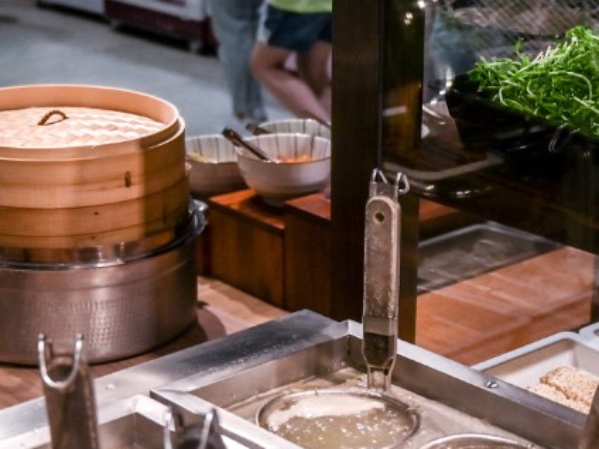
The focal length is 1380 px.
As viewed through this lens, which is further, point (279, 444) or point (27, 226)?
point (27, 226)

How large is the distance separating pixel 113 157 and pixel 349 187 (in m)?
0.33

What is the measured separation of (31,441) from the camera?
1514mm

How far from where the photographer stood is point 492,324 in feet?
7.25

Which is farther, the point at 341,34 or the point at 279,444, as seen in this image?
the point at 341,34

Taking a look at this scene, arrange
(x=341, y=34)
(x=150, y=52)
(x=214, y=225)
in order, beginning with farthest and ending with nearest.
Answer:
(x=150, y=52) → (x=214, y=225) → (x=341, y=34)

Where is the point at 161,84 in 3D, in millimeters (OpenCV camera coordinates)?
(-673, -691, 6979)

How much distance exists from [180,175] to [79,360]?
98 centimetres

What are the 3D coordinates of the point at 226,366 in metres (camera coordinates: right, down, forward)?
(-0.09, 0.17, 1.70)

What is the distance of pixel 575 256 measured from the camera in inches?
83.5

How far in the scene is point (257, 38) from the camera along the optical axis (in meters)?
5.37

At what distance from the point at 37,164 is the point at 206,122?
4.39 metres

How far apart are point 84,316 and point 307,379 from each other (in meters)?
0.40

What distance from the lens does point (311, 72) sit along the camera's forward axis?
17.8 ft

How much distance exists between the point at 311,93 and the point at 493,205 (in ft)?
11.7

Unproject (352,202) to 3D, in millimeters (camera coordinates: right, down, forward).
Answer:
(77, -31, 1993)

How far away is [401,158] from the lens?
1.94 m

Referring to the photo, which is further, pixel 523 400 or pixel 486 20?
pixel 486 20

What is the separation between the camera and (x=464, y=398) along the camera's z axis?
65.3 inches

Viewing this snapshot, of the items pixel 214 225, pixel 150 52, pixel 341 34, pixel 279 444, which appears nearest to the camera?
pixel 279 444

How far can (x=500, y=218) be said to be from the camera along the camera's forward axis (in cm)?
188

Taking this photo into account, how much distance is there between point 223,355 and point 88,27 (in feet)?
22.2

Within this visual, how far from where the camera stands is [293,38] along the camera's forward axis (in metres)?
5.20
